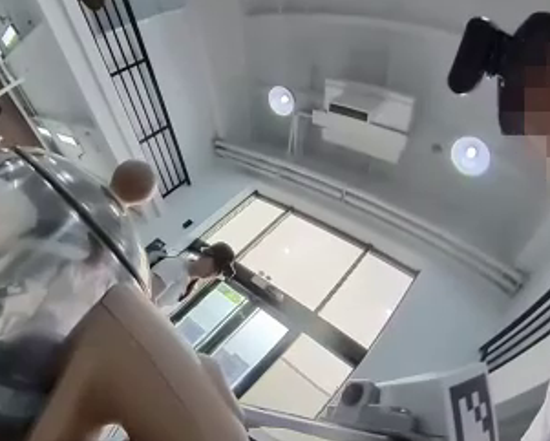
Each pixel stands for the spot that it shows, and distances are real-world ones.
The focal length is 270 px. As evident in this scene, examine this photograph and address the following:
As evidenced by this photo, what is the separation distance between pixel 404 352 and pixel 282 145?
4.576 m

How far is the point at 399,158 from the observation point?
14.606 feet

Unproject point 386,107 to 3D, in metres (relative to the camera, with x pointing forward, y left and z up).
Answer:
(4.196, -1.648, 1.681)

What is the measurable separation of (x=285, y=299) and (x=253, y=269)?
2.571 ft

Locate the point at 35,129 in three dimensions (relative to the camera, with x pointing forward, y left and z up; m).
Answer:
(5.510, 5.773, 2.787)

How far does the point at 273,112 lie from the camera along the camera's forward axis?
19.563 ft

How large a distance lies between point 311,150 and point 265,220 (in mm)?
1714

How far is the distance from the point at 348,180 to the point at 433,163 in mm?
1455

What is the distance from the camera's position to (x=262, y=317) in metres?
3.995

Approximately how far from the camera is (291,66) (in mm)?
5252

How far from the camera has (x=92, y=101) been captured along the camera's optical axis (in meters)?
3.505

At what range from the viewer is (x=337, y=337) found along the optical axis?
3671mm

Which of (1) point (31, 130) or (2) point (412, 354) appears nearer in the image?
(2) point (412, 354)

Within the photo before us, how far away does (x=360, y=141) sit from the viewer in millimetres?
4706

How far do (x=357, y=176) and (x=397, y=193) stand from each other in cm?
76.5

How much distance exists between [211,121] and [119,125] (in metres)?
2.139

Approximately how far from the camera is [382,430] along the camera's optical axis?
0.434 ft

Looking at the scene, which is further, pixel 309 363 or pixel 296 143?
pixel 296 143

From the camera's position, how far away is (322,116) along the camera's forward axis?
4.810 metres

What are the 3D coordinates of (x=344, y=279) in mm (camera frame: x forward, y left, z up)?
(4381, -1106, -878)

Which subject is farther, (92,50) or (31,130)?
(31,130)
